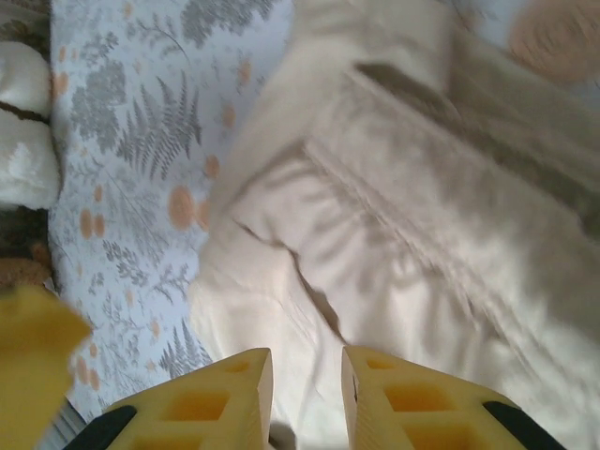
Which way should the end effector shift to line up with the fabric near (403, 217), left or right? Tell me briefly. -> Pretty sure it's right.
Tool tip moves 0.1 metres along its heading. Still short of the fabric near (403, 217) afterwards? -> No
